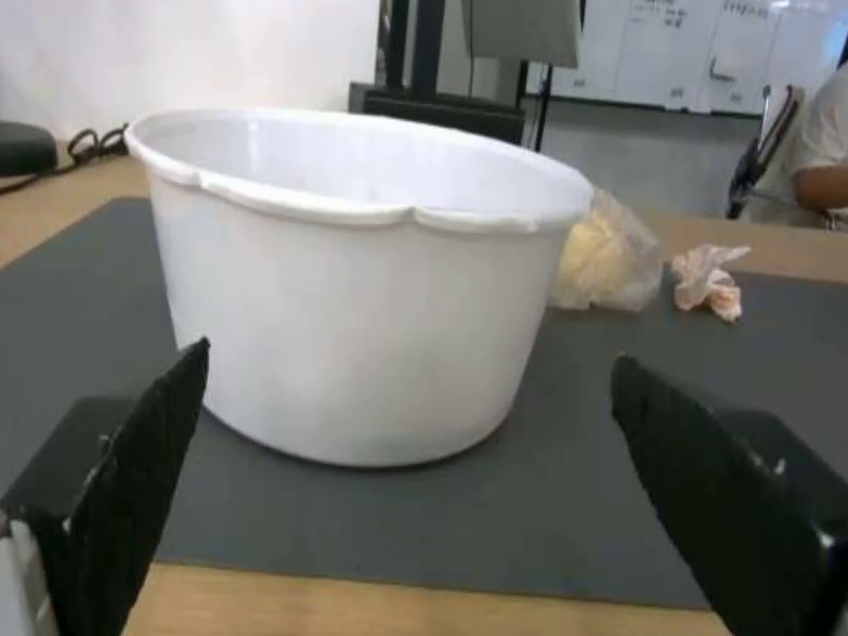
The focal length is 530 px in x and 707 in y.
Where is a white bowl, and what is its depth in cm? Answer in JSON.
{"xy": [359, 273], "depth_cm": 18.6}
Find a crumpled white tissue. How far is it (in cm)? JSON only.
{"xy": [707, 282], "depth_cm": 43.8}
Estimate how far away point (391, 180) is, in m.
0.363
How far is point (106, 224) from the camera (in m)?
0.460
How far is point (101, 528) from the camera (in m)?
0.081
